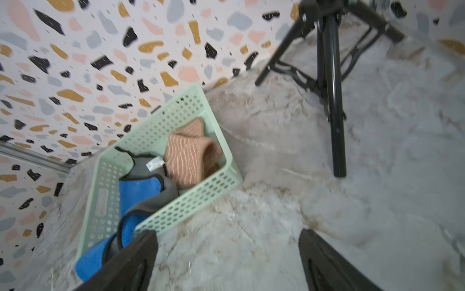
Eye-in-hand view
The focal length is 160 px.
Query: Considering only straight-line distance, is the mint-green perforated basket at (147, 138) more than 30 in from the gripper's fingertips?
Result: No.
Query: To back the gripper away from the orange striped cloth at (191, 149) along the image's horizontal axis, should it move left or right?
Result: right
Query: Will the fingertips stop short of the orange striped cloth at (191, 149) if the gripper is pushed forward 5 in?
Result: Yes.
